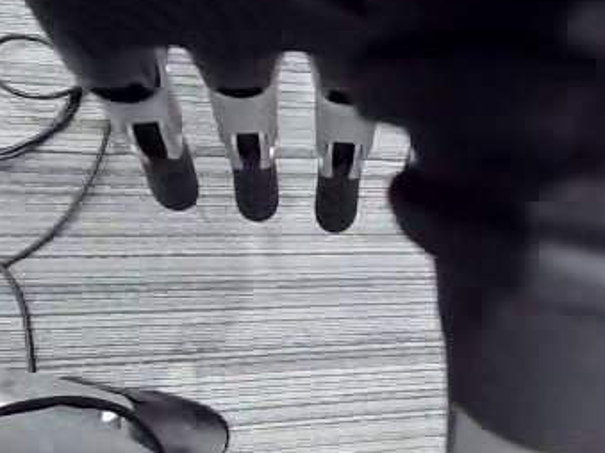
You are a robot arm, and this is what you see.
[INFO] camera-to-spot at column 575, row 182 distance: 4.5 centimetres
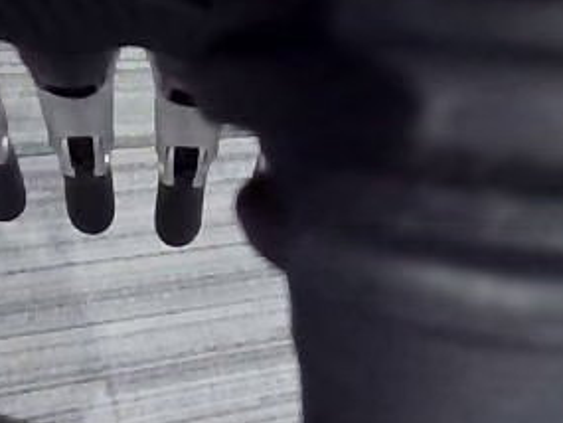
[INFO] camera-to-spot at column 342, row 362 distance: 5.7 centimetres
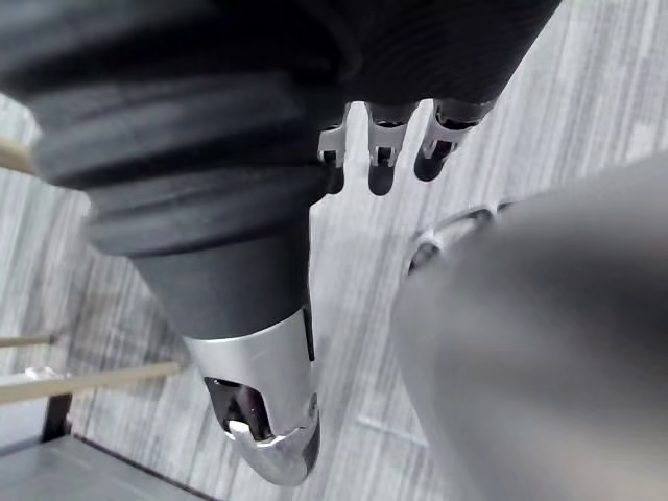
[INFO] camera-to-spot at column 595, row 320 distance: 9.2 centimetres
